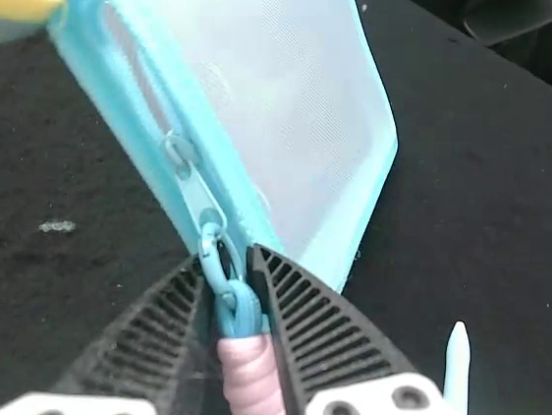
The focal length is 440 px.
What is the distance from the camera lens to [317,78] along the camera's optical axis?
205 millimetres

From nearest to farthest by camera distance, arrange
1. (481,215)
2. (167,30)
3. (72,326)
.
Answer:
(167,30)
(72,326)
(481,215)

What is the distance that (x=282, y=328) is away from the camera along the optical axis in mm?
95

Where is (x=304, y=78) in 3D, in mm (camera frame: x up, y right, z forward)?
(57, 13, 196)

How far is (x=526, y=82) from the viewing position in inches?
14.73

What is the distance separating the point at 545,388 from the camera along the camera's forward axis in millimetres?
230

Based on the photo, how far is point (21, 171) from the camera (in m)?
0.247

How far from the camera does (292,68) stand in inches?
7.41

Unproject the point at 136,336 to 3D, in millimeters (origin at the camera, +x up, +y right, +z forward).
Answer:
(-26, -29, 91)

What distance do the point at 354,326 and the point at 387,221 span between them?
18.7 cm

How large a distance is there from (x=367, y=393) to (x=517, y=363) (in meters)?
0.199

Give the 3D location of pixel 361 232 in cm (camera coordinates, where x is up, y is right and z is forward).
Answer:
(-1.4, 4.8, 24.7)

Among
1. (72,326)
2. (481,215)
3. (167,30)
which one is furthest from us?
(481,215)

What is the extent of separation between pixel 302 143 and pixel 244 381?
10.3 cm

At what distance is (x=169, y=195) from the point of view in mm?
131

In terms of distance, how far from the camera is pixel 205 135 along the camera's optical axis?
12.2cm

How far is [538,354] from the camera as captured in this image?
23.9cm

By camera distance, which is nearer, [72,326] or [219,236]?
[219,236]

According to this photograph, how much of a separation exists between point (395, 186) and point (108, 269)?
17.9cm

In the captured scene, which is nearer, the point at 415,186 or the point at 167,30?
the point at 167,30

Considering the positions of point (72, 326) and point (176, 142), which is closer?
point (176, 142)

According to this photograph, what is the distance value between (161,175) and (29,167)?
160 mm

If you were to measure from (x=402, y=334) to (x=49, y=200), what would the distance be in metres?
0.200
